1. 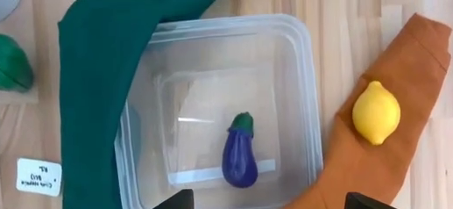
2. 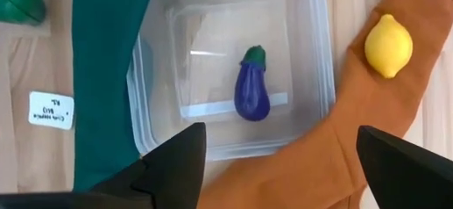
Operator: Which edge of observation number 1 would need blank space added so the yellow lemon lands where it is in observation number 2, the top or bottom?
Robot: bottom
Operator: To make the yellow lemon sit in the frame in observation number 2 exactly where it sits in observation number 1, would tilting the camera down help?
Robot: no
